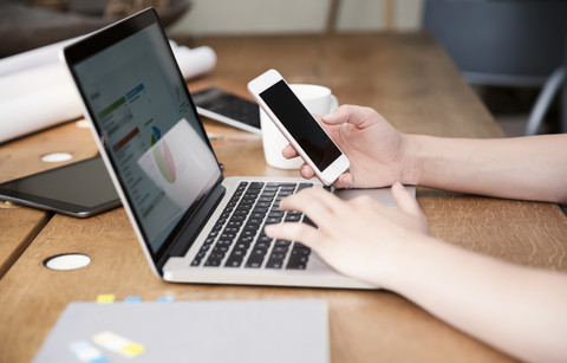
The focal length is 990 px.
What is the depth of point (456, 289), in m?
0.909
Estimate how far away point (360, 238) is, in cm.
96.0
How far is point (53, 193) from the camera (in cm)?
118.8
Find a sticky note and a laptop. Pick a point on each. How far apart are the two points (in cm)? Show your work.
Sticky note: pixel (118, 344), depth ≈ 87.2 cm
Laptop: pixel (183, 169), depth ≈ 108.5 cm
Difference across the image ≈ 16.0 cm
Depth difference = 108.5 − 87.2 = 21.3 cm
Distance = √(difference across the image² + depth difference²) = √(16.0² + 21.3²) = 26.6 cm
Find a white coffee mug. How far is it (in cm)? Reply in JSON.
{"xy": [274, 136], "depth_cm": 128.0}
